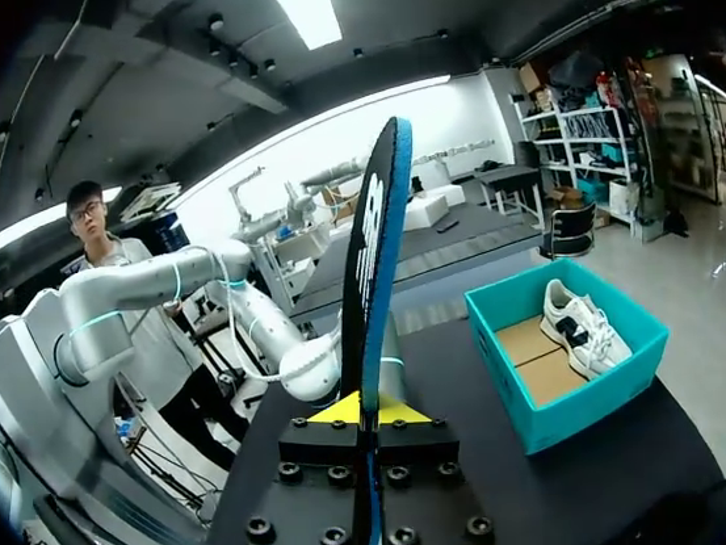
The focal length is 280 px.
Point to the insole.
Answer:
(374,231)

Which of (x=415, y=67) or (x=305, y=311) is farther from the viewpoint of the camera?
(x=415, y=67)

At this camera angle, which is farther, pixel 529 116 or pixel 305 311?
pixel 529 116

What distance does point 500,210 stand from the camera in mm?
2971

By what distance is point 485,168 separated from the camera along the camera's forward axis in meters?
3.96

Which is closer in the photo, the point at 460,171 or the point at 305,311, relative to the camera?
the point at 305,311

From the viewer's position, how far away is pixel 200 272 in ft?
1.77

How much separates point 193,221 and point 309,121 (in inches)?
120.66

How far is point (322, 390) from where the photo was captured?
41.3 centimetres

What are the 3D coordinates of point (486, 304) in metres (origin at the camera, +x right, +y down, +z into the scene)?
(0.296, 0.073, 0.612)

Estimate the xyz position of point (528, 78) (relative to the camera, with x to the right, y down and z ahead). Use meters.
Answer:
(2.574, -3.181, 2.986)

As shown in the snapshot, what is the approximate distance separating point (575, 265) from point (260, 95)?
13.637 ft

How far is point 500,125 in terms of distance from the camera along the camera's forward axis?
383.9 centimetres

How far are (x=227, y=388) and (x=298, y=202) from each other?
188.9cm

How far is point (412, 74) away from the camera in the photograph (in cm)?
371.6

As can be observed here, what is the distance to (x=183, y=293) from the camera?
0.51m

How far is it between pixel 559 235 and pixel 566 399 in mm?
1270

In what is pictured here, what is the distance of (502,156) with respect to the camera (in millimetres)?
4022
